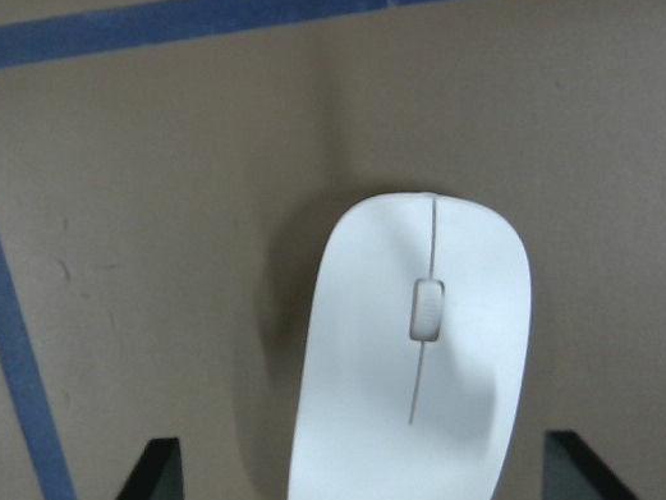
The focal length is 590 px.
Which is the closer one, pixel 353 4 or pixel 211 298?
pixel 353 4

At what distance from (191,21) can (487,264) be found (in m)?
0.096

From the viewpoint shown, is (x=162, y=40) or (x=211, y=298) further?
(x=211, y=298)

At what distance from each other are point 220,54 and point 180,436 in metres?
0.113

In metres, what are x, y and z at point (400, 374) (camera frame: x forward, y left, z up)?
(0.155, -0.017, -0.032)

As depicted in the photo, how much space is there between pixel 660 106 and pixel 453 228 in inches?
2.62

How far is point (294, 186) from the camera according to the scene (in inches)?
6.30

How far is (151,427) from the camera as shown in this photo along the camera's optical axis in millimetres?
180

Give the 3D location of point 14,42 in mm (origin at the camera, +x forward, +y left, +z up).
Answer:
(144, 79, 52)

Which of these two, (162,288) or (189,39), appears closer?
(189,39)

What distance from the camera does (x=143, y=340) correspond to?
17.1 cm

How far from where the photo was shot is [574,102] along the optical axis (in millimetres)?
158

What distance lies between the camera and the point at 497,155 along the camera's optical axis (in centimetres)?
16.1

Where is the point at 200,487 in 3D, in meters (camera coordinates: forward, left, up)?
(0.188, 0.042, -0.075)

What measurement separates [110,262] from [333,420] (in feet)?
0.244

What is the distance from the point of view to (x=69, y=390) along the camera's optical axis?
0.175 m

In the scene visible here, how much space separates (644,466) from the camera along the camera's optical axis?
196 mm

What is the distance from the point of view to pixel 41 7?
0.142 meters

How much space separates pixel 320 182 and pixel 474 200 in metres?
0.043

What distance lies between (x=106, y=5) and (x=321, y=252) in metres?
0.084

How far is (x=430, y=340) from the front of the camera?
153 millimetres
